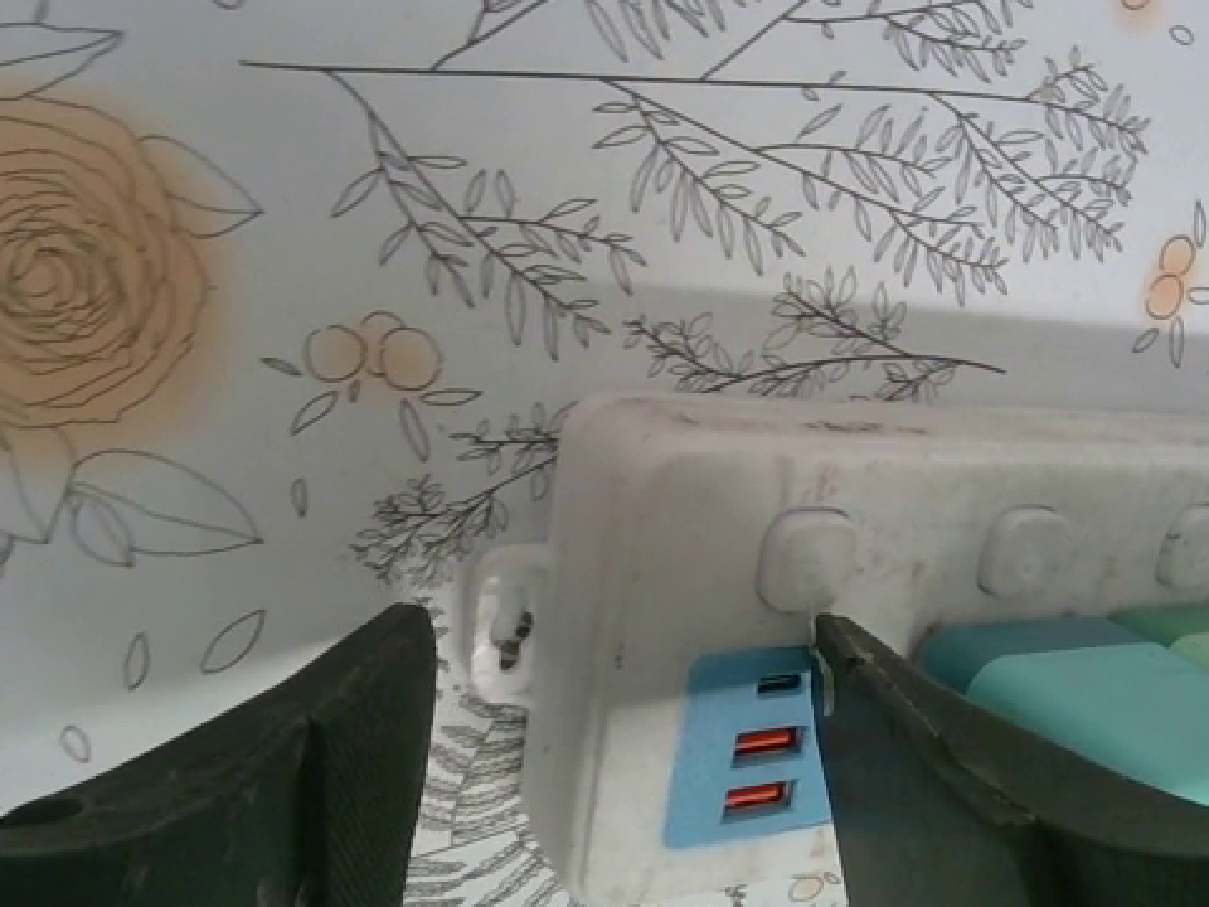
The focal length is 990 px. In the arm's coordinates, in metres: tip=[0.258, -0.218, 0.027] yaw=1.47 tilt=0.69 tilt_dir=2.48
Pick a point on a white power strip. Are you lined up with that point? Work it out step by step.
White power strip: at (716, 522)
Spot straight below the gripper: (618, 630)
Gap right in the image ≈ 0.009 m
Gap up in the image ≈ 0.020 m
Image right, in the arm's axes = (cos(yaw), sin(yaw)) = (cos(1.47), sin(1.47)) = (0.101, 0.995)
Image up, in the arm's axes = (-sin(yaw), cos(yaw)) = (-0.995, 0.101)
Move = gap right × image right + gap up × image up = 0.009 × (0.101, 0.995) + 0.020 × (-0.995, 0.101) = (-0.019, 0.011) m
Target = tip + move = (0.258, -0.218) + (-0.019, 0.011) = (0.239, -0.207) m
Distance to move = √((-0.019)² + 0.011²) = 0.022 m
Lined up (within 0.02 m)? 0.022 ≥ 0.02, so no
